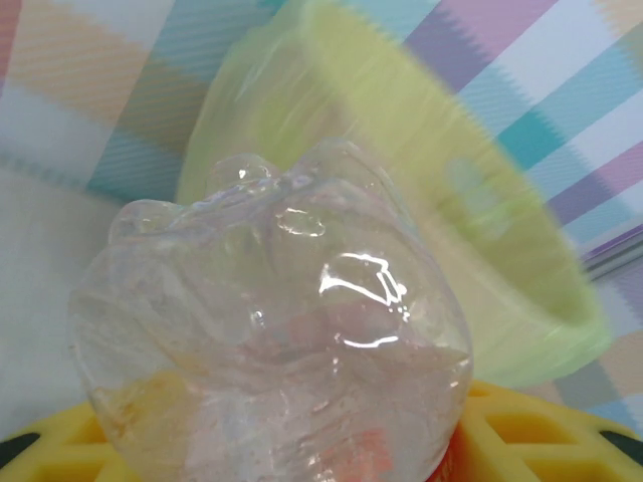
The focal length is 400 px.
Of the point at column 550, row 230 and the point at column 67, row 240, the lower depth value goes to the point at column 550, row 230.
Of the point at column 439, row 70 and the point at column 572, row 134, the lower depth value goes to the point at column 439, row 70.
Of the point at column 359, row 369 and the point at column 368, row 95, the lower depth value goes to the point at column 359, row 369.
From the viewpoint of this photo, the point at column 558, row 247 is 11.4 inches away.
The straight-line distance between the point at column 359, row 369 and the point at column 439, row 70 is 15.0 inches.
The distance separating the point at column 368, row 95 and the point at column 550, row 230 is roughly 7.3 inches.
